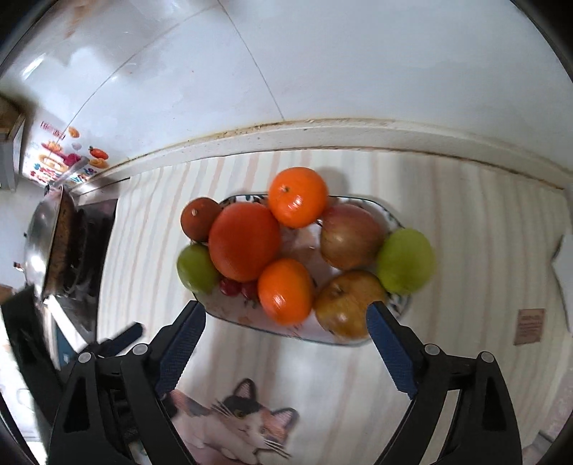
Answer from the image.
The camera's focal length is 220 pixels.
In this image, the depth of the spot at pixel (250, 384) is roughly 9.6 inches.
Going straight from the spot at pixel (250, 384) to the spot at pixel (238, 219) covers 8.3 inches.
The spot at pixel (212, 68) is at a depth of 7.2 inches.
